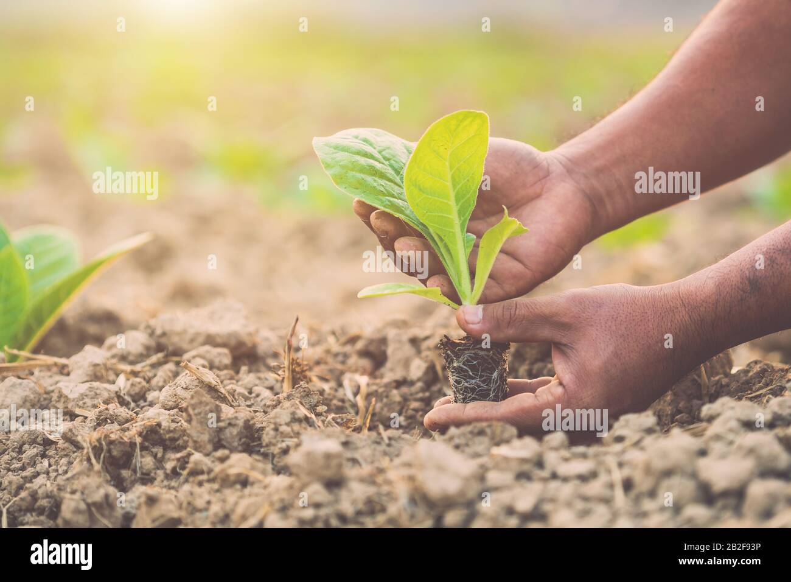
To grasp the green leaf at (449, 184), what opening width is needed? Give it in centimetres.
~4.7 centimetres

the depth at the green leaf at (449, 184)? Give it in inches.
~26.1 inches

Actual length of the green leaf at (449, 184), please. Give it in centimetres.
~11.5 centimetres

